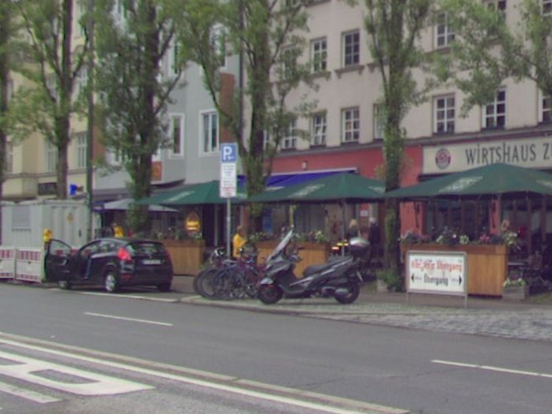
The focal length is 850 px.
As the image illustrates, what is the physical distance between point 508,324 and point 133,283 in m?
12.0

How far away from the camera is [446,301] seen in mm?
18931

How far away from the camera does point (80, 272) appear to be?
82.5 ft

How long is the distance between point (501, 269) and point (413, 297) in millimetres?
2611

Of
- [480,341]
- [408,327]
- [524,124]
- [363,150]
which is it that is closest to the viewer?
[480,341]

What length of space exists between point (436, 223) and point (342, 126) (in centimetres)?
555

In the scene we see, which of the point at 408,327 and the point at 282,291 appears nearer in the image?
the point at 408,327

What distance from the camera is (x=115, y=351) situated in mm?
11412

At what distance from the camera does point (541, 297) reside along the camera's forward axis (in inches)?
759

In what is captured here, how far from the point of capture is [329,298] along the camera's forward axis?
17.6 meters

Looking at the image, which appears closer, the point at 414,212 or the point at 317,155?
the point at 414,212

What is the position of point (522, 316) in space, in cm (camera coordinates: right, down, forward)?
(439, 191, 1478)

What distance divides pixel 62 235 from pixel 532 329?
18.3 meters

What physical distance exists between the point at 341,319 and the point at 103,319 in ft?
13.9

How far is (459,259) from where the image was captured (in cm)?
1584

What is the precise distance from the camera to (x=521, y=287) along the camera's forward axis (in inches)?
708

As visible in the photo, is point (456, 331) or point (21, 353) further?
point (456, 331)

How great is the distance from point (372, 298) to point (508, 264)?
3.67m

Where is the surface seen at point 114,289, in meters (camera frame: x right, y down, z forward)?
(-3.97, 2.06, 23.36)

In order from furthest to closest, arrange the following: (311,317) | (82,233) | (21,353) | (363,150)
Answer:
(363,150) → (82,233) → (311,317) → (21,353)

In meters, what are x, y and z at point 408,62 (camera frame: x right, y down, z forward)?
(3.39, -3.58, 21.60)

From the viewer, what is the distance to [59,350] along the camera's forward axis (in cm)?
1074

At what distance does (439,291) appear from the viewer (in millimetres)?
16190
